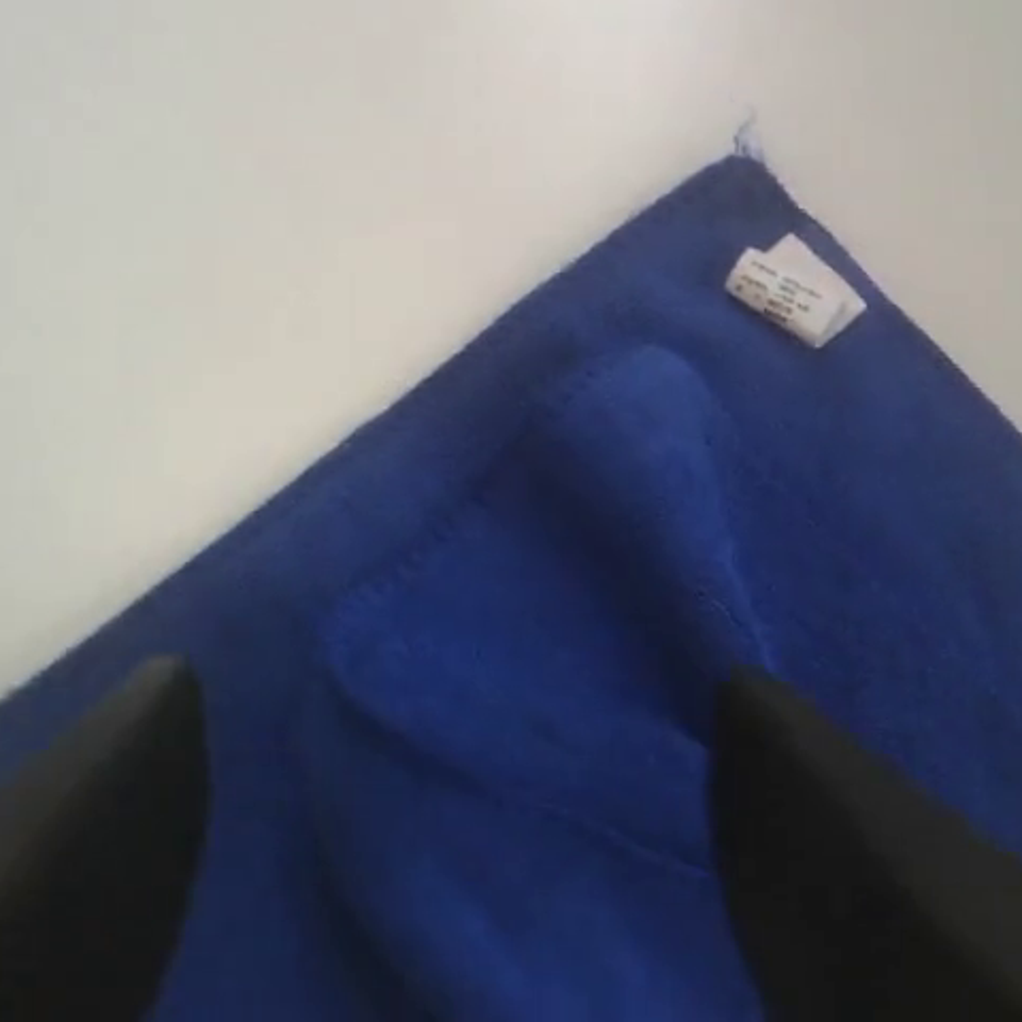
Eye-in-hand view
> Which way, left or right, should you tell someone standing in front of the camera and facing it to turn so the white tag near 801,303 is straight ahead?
Left
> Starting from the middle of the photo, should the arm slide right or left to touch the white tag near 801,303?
Right
